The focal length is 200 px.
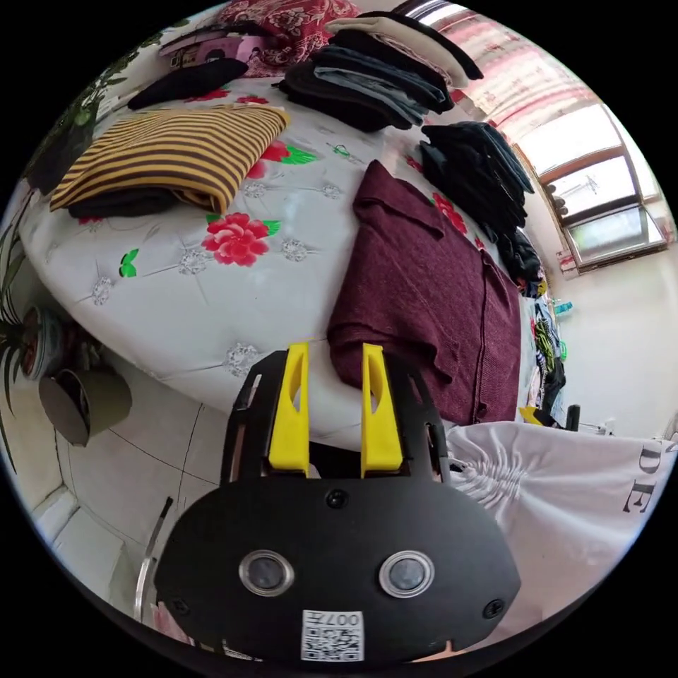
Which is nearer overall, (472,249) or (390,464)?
(390,464)

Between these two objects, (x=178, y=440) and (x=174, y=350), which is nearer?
(x=174, y=350)

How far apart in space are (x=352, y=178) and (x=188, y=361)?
334 millimetres

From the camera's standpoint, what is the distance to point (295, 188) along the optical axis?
0.674ft

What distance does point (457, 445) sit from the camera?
0.796 ft

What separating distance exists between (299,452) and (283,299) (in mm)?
150

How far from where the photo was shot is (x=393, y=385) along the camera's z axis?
9.0cm

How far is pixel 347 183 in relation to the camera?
244mm

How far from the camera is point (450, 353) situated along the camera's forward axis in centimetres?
26.7

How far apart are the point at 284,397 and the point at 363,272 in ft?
0.526

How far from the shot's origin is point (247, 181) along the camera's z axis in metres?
0.178

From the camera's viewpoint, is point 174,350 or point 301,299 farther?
point 301,299

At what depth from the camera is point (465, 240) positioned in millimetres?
364

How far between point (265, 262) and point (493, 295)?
1.580ft

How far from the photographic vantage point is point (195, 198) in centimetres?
13.6

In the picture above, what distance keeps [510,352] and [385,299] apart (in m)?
0.429

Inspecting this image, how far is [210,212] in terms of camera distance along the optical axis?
0.157 metres

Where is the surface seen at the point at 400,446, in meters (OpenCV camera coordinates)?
(0.022, 0.038, 0.066)

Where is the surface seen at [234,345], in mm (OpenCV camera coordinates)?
(-91, 1, 157)

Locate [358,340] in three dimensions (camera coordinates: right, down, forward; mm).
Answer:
(17, -3, 187)

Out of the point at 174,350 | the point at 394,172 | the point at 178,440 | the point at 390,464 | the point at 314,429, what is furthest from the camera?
the point at 178,440

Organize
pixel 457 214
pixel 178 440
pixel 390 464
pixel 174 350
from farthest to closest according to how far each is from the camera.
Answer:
pixel 178 440, pixel 457 214, pixel 174 350, pixel 390 464

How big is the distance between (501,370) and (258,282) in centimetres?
48.5
